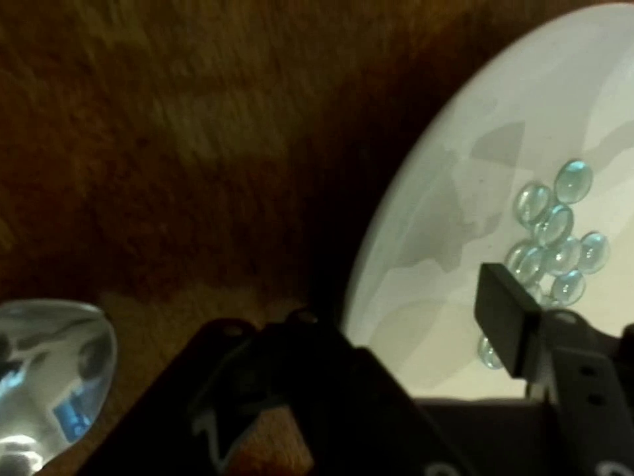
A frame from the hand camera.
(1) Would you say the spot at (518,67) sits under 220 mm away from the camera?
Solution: Yes.
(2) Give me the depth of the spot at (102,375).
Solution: 123 mm.
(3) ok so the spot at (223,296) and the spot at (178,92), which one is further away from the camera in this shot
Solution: The spot at (223,296).
